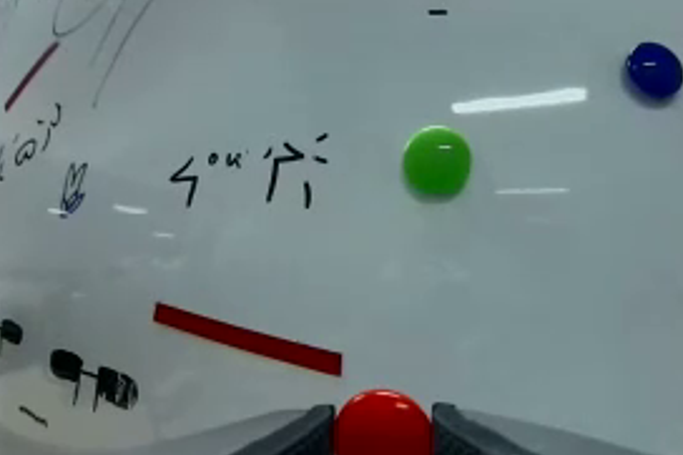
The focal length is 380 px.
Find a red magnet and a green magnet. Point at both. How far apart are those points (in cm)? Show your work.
Red magnet: at (382, 441), depth: about 10.4 cm
Green magnet: at (440, 162), depth: about 15.9 cm
Offset in the image plane: about 9.4 cm
Depth offset = 15.9 - 10.4 = 5.5 cm
Total distance = sqrt(offset in the image plane^2 + depth offset^2) = sqrt(9.4^2 + 5.5^2) = 10.9 cm
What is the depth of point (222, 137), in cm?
19.0
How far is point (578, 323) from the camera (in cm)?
14.4
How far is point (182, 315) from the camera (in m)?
0.175
